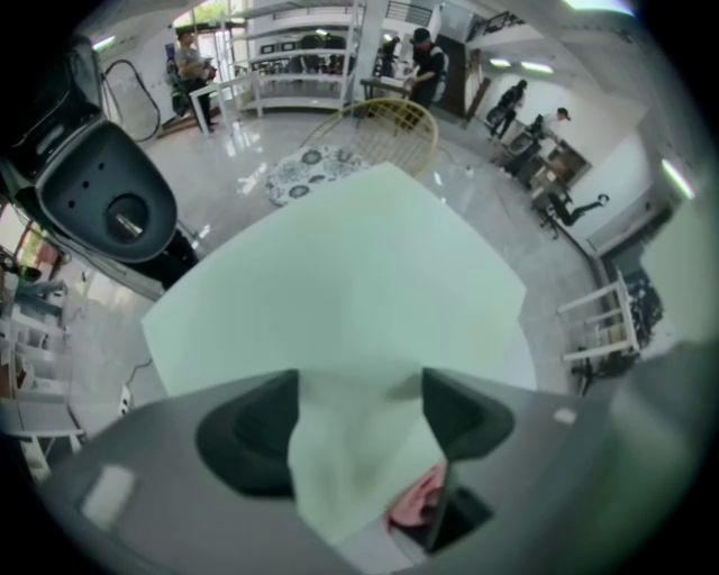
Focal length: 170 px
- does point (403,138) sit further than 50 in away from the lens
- Yes.
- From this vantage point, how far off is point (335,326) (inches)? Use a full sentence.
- The depth of point (335,326) is 4.0 in.
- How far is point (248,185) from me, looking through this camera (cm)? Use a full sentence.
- Measured from the camera, point (248,185) is 109.8 cm away.
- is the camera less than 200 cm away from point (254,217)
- Yes.
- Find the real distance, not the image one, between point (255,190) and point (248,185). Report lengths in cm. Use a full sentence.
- Point (248,185) lies at a distance from point (255,190) of about 10.8 cm.
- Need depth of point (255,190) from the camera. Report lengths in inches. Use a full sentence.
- Relative to the camera, point (255,190) sits at a depth of 42.8 in.
